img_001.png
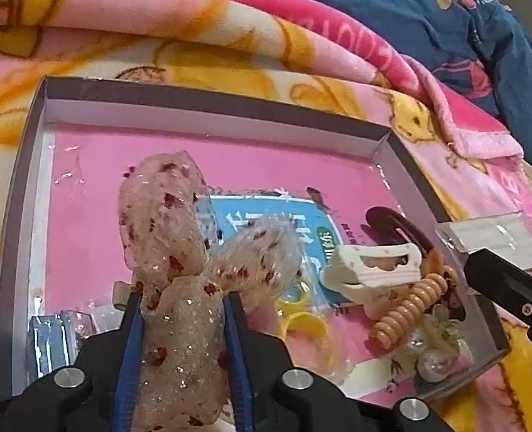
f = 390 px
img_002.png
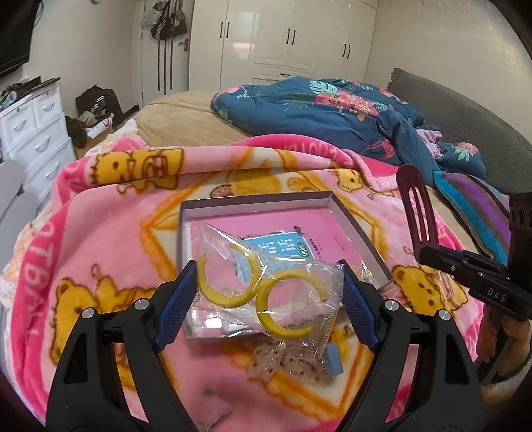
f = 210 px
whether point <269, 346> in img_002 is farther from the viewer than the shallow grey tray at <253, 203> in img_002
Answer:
No
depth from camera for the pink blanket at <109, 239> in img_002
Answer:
About 275 mm
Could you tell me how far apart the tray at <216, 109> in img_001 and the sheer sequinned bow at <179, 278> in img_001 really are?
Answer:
About 180 mm
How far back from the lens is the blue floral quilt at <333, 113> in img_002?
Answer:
About 561 mm
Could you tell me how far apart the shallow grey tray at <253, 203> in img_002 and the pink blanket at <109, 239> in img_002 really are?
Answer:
About 272 mm
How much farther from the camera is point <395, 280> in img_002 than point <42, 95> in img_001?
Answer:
106 mm
